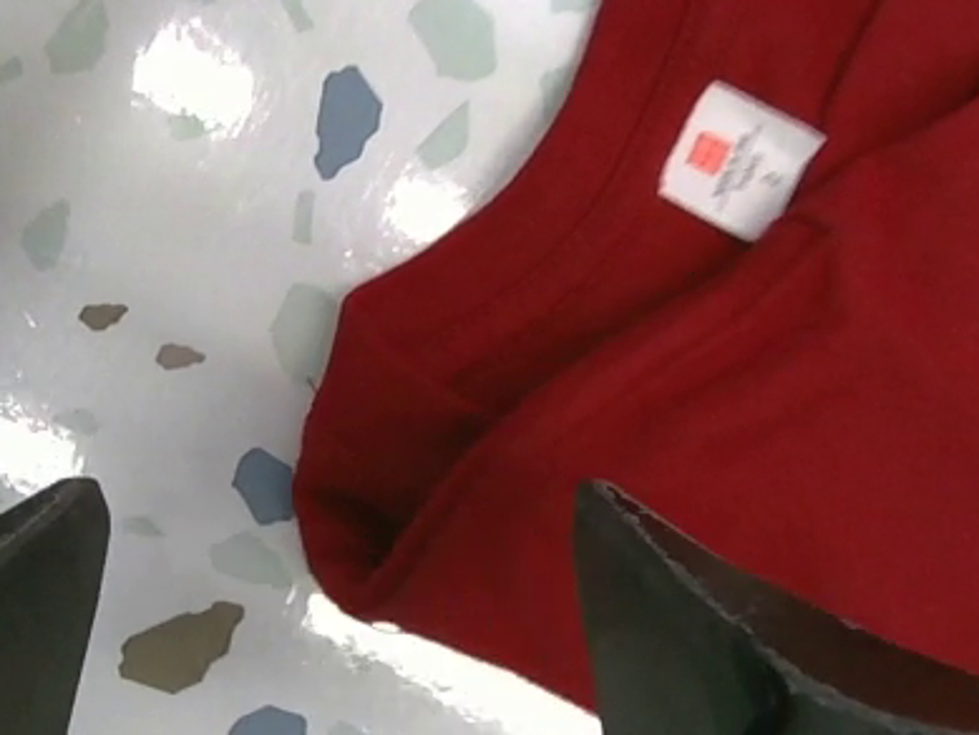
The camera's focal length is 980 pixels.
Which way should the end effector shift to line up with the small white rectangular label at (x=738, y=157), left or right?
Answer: right
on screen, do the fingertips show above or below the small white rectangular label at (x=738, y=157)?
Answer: Below.
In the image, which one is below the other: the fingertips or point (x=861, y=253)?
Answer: The fingertips.
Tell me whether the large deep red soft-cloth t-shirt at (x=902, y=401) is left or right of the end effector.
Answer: right
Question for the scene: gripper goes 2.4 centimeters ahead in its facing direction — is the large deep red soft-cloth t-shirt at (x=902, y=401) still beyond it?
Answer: Yes.
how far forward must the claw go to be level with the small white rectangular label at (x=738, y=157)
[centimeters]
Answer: About 7.8 centimeters.
